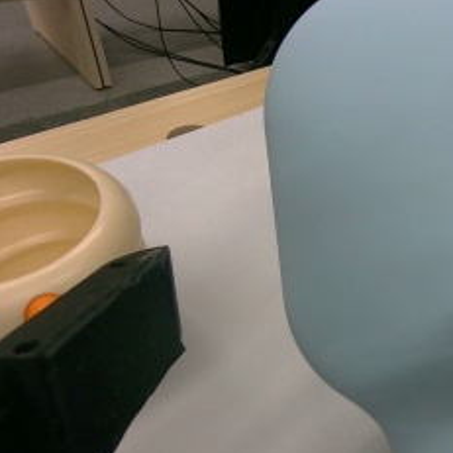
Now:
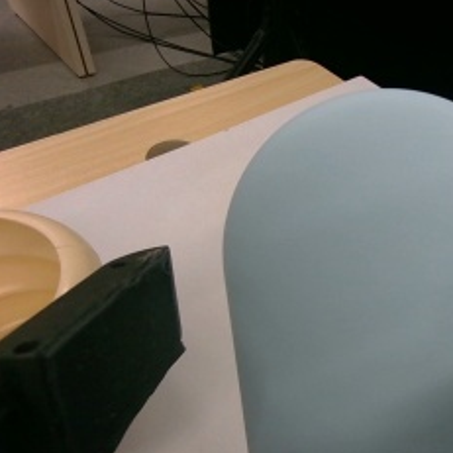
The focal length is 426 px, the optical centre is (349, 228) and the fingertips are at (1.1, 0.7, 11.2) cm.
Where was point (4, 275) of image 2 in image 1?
[48, 222]
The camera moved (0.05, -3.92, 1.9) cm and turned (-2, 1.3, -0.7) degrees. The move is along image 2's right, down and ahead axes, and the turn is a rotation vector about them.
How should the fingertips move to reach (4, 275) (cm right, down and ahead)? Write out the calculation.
Match in image 1: (48, 222)
Lens distortion: small
With the camera's turn undone = (48, 222) rotated by (2, -1.3, 0.7) degrees = (33, 203)
Shift in y = 203 − 275 = -72 px
Pixels from centre = 203 − 228 = -25 px
Depth = (focal length × move down − pixels from centre × move ahead) ÷ shift = (426 × (-3.92) − (-25) × 1.9) ÷ (-72) = (-1669.92 − (-47.5)) ÷ (-72) = -1622.42 ÷ (-72) = 22.5 cm
Right of the camera ≈ -18.4 cm
Down from the camera ≈ 2.5 cm
From the fingertips = (right, down, depth) − fingertips = (-18.4, 2.5, 22.5) − (1.1, 0.7, 11.2) = (-19.5, 1.8, 11.3) cm
Is that point where the fingertips would close? no
